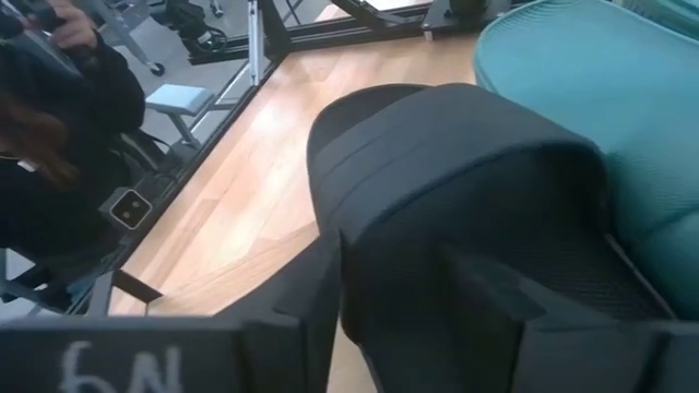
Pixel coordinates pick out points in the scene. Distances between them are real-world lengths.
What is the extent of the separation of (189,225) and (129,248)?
3.54 inches

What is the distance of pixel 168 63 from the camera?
413.6 cm

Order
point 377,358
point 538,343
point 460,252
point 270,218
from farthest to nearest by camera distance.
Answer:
1. point 270,218
2. point 377,358
3. point 460,252
4. point 538,343

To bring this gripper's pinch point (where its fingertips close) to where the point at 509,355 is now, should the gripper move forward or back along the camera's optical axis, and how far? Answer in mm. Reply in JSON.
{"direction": "back", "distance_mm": 48}

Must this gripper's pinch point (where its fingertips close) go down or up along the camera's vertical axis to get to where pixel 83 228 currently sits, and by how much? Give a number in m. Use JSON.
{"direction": "down", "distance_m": 0.060}

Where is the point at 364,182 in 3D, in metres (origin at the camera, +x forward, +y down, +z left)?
(0.107, -0.004, -0.005)

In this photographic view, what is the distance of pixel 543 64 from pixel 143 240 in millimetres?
509

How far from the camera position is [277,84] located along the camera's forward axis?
65.2 centimetres

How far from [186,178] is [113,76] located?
0.380 m

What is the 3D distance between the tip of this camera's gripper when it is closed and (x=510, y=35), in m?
0.147

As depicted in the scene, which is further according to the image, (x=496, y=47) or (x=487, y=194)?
(x=496, y=47)

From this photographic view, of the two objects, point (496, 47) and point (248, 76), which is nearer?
point (496, 47)

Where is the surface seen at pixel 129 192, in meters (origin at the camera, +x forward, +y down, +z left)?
(0.477, -0.006, 0.298)

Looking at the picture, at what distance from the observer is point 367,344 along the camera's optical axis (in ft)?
0.347

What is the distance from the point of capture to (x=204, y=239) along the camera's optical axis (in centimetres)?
44.1

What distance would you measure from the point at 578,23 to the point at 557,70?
0.115 feet

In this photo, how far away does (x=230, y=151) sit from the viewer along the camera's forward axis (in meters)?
0.557

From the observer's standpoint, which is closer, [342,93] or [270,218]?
[270,218]

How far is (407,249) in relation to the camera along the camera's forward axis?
0.099 metres

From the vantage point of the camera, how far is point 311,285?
0.233ft

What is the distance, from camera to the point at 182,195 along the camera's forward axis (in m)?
0.522

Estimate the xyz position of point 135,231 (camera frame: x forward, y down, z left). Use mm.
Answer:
(481, 48, 292)

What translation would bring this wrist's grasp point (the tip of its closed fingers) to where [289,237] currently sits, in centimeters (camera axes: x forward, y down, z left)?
(28.6, 2.7, 7.6)

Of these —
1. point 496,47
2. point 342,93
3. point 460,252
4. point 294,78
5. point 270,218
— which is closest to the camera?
point 460,252

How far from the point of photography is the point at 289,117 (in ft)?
1.844

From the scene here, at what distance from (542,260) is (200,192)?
491 mm

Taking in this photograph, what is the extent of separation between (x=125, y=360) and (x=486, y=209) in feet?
0.305
